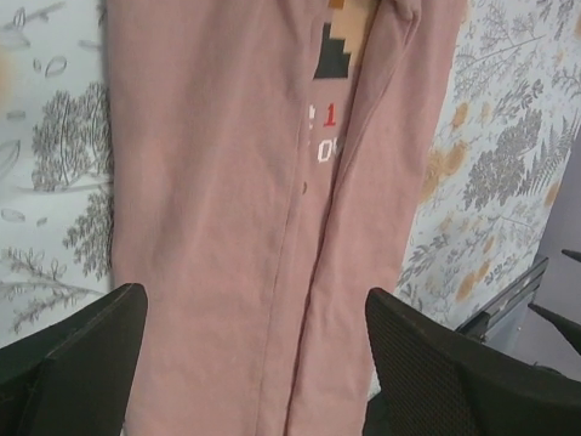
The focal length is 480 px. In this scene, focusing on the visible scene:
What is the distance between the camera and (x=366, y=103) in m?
0.280

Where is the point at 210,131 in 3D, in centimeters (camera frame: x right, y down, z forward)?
(-3.7, -3.9, 21.7)

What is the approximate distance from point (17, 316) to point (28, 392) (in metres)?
0.131

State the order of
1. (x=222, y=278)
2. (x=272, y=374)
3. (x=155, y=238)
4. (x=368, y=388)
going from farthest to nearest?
1. (x=368, y=388)
2. (x=272, y=374)
3. (x=222, y=278)
4. (x=155, y=238)

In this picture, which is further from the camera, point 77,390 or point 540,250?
point 540,250

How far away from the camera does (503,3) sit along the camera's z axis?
0.380 meters

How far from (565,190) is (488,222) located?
0.255 metres

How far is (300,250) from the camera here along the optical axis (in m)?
0.301

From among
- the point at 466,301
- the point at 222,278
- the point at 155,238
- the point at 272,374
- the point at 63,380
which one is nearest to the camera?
the point at 63,380

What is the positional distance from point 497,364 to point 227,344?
21.5cm

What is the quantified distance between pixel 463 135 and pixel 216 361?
27.9 centimetres

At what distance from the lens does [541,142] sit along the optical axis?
56.0cm

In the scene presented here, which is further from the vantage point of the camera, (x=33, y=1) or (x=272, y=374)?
(x=272, y=374)

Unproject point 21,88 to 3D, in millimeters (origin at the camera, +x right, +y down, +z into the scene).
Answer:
(-92, -45, 158)

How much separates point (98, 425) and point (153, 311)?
0.128m

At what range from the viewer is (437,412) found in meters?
0.091

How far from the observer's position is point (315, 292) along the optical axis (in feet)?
1.072

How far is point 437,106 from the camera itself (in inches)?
13.41

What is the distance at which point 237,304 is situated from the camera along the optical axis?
27.3 cm

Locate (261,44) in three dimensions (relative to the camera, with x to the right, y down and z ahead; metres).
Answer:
(-0.014, -0.080, 0.222)

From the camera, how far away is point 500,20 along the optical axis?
1.264ft

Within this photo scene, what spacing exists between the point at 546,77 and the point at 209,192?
420 millimetres

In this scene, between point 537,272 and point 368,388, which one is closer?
point 368,388
